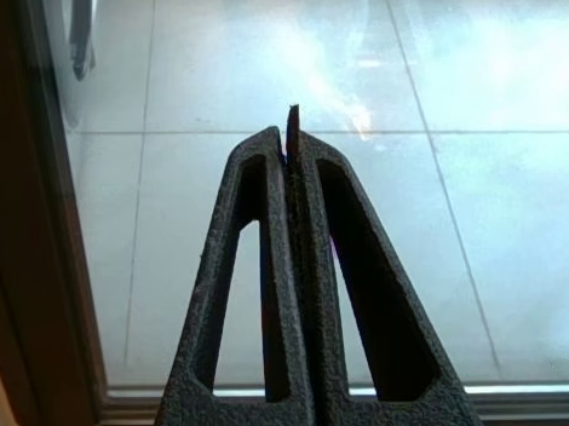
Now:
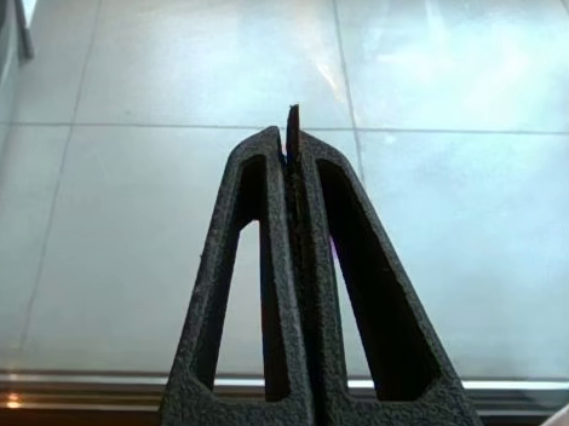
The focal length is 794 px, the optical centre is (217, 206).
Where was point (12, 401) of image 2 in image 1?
[131, 417]
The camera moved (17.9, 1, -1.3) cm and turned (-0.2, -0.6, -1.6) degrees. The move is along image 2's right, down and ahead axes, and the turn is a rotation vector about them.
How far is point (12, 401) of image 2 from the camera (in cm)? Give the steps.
Match in image 1: (131, 417)
Lens distortion: small
With the camera's turn undone = (131, 417) rotated by (0.2, 0.6, 1.6) degrees = (134, 411)
Parallax in x = 134 - 12 = 122 px
Pixels from centre = 134 - 217 = -83 px
Depth = (focal length · move right - pixels from centre · move ahead) / parallax = (794 · 17.9 - (-83) · (-1.3)) / 122 = (14212.6 - 107.9) / 122 = 14104.7 / 122 = 115.6 cm
